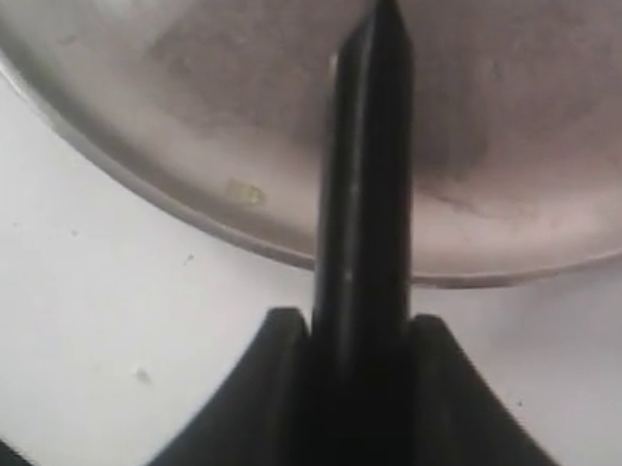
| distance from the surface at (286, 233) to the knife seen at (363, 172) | 8.3 centimeters |
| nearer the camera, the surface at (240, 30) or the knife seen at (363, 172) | the knife seen at (363, 172) |
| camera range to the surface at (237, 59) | 20.1 centimeters |
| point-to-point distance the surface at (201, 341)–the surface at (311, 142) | 6.4 centimeters |
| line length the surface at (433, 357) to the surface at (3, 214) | 15.7 centimeters |
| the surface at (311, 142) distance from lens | 20.0 centimeters |
